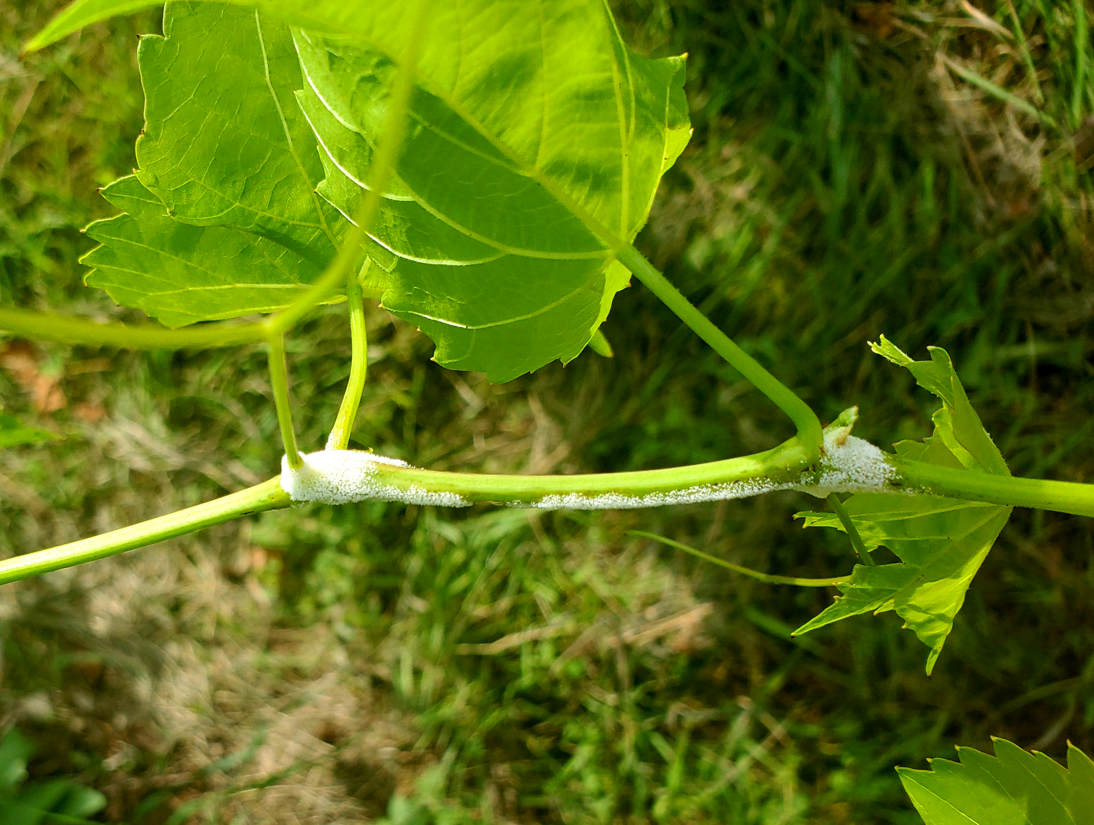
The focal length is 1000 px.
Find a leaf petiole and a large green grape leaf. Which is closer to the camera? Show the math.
Leaf petiole: at (727, 349), depth ≈ 16.3 cm
Large green grape leaf: at (924, 520), depth ≈ 18.7 cm
Compare the depths: 16.3 < 18.7
Answer: leaf petiole
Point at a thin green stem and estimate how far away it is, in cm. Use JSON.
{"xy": [741, 569], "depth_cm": 19.3}
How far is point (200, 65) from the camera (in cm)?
17.3
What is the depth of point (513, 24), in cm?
15.1
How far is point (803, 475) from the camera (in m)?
0.170
